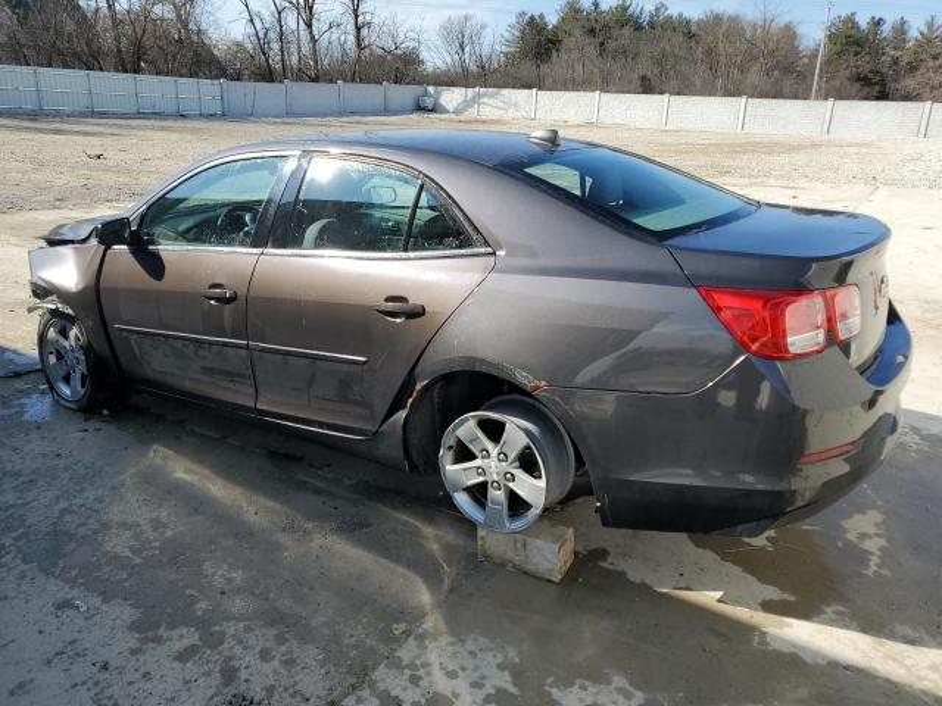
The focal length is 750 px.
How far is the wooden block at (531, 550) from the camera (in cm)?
278.3
